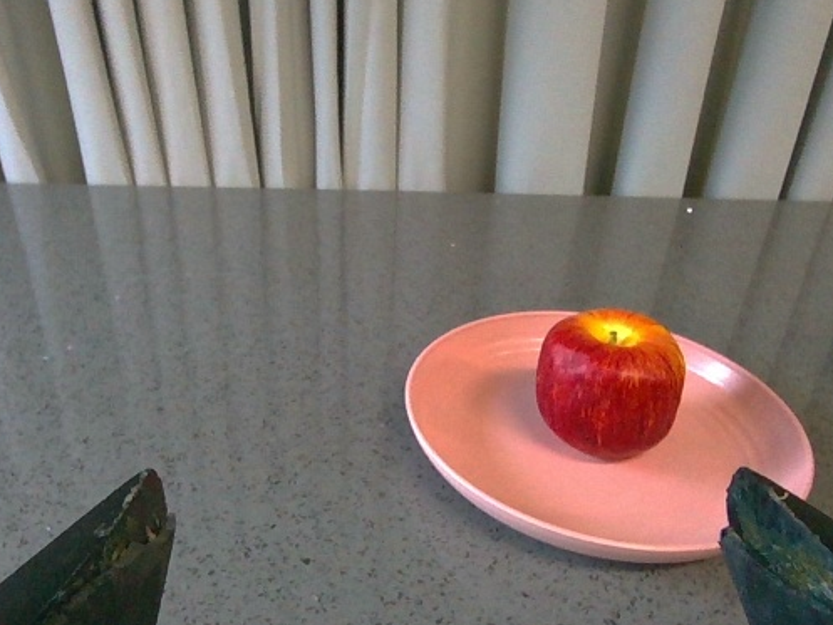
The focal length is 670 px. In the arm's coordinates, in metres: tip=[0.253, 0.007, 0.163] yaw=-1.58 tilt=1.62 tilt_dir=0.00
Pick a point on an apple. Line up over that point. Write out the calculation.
Apple: pixel (612, 362)
Where the gripper would land: below the image
Gap right in the image: about 0.102 m
Gap up in the image: about 0.185 m
Image right, in the arm's axes = (cos(yaw), sin(yaw)) = (cos(-1.58), sin(-1.58)) = (-0.009, -1.000)
Image up, in the arm's axes = (-sin(yaw), cos(yaw)) = (1.000, -0.009)
Move = gap right * image right + gap up * image up = 0.102 * (-0.009, -1.000) + 0.185 * (1.000, -0.009) = (0.184, -0.104) m
New position = tip + move = (0.253, 0.007) + (0.184, -0.104) = (0.437, -0.097) m
Length of the move = sqrt(0.184^2 + (-0.104)^2) = 0.211 m
Lined up to begin with (within 0.02 m)? 0.211 >= 0.02, so no
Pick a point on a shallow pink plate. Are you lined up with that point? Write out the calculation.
Shallow pink plate: pixel (649, 508)
Where the gripper would land: below the image
Gap right in the image: about 0.125 m
Gap up in the image: about 0.160 m
Image right, in the arm's axes = (cos(yaw), sin(yaw)) = (cos(-1.58), sin(-1.58)) = (-0.009, -1.000)
Image up, in the arm's axes = (-sin(yaw), cos(yaw)) = (1.000, -0.009)
Move = gap right * image right + gap up * image up = 0.125 * (-0.009, -1.000) + 0.160 * (1.000, -0.009) = (0.159, -0.126) m
New position = tip + move = (0.253, 0.007) + (0.159, -0.126) = (0.412, -0.119) m
Length of the move = sqrt(0.159^2 + (-0.126)^2) = 0.203 m
Lined up (within 0.02 m)? 0.203 >= 0.02, so no
